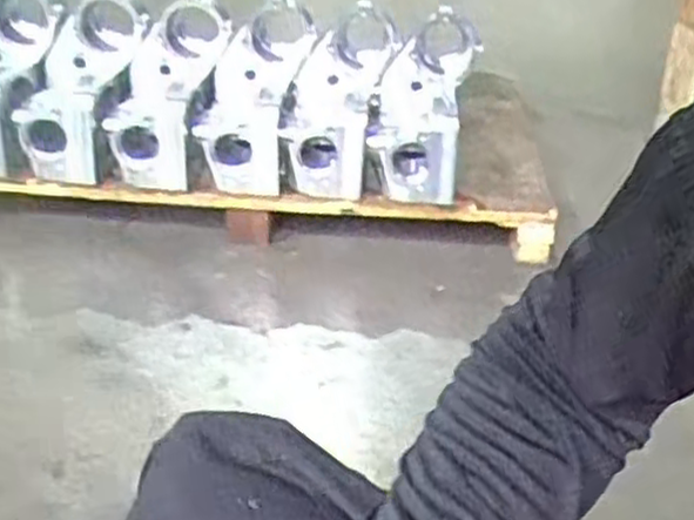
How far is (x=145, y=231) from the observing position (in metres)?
1.709

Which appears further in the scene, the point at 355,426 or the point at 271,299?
the point at 271,299

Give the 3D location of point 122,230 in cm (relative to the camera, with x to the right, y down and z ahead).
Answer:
(-42.0, -5.5, 172.6)

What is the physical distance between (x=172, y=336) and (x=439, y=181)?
1.816 feet

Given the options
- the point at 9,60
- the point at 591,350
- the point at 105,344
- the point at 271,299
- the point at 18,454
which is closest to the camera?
the point at 591,350

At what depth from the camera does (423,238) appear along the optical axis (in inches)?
65.68

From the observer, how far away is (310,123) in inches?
64.97

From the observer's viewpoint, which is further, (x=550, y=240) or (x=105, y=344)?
(x=550, y=240)

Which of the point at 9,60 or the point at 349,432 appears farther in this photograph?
the point at 9,60

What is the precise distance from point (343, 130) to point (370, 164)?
84 millimetres

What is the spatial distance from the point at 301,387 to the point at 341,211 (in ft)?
1.470

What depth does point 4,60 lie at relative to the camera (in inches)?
73.62

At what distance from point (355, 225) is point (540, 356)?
133.6 centimetres

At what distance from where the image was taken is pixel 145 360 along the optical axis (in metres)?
1.406

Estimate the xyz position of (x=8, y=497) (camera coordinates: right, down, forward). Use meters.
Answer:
(-0.405, 0.285, 1.121)

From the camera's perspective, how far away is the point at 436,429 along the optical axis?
0.393m

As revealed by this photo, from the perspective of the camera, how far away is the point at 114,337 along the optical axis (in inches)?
57.21

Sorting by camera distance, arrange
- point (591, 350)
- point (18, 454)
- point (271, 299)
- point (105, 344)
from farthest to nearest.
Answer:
point (271, 299), point (105, 344), point (18, 454), point (591, 350)

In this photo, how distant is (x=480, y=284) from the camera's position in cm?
158.0

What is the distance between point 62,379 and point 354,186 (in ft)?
2.046

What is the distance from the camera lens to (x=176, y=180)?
1.760m

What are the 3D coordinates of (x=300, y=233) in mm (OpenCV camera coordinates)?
(-88, -51, 1704)

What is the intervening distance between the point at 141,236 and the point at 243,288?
0.786ft
